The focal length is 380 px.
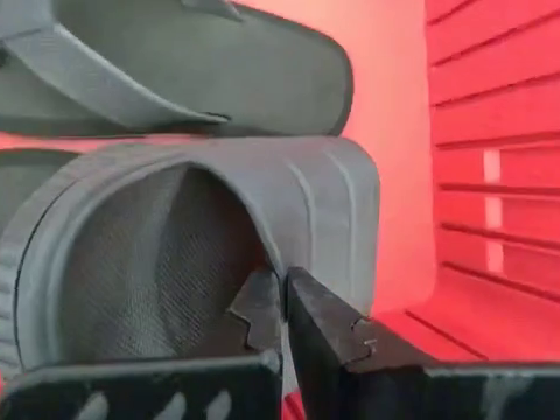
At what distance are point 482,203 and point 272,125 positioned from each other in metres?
0.162

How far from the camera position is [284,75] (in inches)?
10.41

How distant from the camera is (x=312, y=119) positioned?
275 millimetres

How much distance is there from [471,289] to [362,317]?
262mm

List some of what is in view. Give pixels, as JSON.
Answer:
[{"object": "gripped slide", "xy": [188, 233]}]

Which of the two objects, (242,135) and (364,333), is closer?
(364,333)

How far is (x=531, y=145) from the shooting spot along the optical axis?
24.2 cm

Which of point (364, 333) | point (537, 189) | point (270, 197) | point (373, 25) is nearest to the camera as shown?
point (364, 333)

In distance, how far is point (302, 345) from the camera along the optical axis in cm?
8.4

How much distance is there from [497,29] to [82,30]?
0.259 meters

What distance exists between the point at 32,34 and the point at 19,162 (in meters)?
0.079

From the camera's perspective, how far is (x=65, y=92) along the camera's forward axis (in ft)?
0.636

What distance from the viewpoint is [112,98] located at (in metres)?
0.201

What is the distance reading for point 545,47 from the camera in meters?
0.226

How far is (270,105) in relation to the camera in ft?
0.863

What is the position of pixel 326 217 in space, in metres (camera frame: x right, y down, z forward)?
(0.015, 0.003, 0.127)

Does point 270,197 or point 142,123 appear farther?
point 142,123

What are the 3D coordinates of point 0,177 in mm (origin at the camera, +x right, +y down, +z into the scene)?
(-170, -20, 214)
